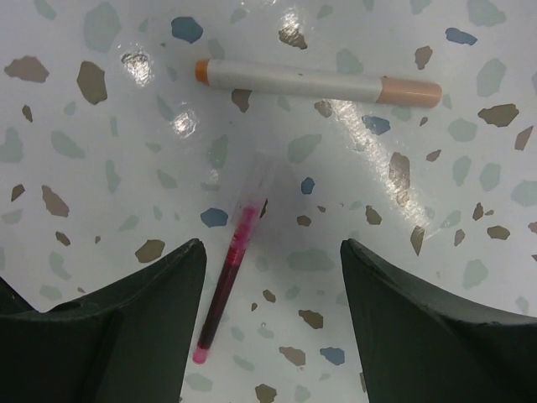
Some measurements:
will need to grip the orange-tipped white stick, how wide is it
Approximately 13mm
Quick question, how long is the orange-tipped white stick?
Approximately 126mm
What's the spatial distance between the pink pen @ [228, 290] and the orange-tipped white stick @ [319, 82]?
Approximately 131mm
